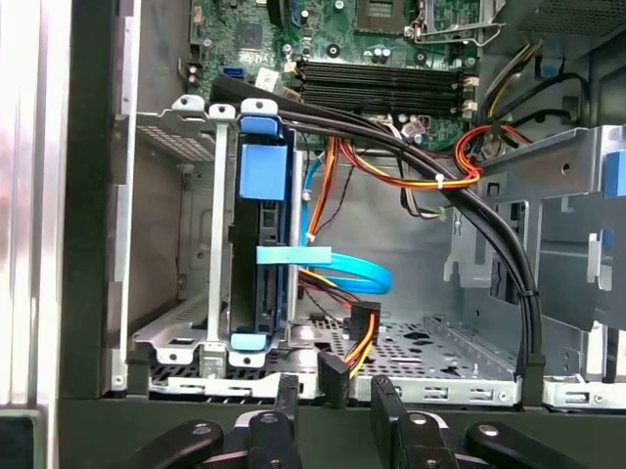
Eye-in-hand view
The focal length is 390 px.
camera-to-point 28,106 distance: 34 cm
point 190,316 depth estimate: 25 cm
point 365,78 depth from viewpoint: 32 cm
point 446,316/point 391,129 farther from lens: point 446,316
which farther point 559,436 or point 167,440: point 559,436
